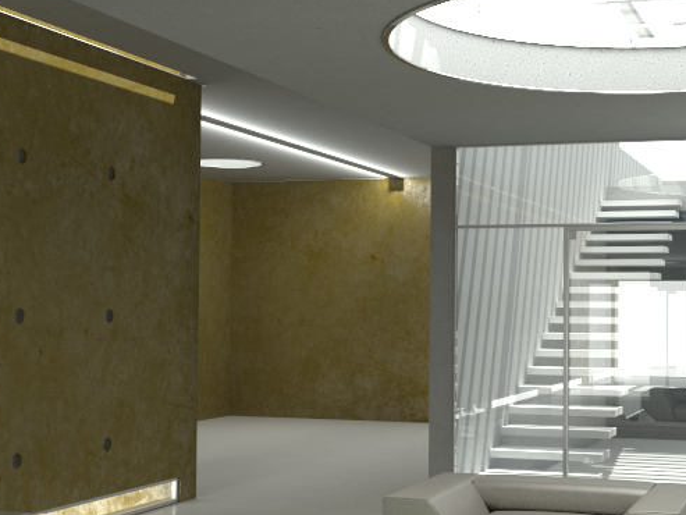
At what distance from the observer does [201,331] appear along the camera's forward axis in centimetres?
1682

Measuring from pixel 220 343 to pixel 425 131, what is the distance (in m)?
9.56

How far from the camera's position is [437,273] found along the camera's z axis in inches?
354

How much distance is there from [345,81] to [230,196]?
1123 cm

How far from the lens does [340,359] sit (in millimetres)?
16942

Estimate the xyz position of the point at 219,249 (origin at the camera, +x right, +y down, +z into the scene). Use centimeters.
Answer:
(-170, -10, 1731)

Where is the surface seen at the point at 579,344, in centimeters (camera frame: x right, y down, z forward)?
(165, 61, 851)

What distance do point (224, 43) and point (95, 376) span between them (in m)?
3.67

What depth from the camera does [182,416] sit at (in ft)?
32.0

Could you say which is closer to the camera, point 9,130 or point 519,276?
point 9,130

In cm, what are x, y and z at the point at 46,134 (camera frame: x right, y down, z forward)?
(-190, -79, 817)

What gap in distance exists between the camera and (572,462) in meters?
8.50

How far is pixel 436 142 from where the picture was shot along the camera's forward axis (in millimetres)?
8796

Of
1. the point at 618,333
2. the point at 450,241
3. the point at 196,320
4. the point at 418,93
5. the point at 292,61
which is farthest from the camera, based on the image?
the point at 196,320

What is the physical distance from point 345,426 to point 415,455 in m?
3.28

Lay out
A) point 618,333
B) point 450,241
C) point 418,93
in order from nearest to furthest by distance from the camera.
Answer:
1. point 418,93
2. point 618,333
3. point 450,241

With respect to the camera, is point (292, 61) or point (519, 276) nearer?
point (292, 61)

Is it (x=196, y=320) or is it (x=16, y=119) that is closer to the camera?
(x=16, y=119)

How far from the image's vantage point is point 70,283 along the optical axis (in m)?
8.38

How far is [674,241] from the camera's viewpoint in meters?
8.30

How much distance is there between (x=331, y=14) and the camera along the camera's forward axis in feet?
16.6

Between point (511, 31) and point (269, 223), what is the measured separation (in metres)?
11.2

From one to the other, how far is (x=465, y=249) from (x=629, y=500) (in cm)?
291
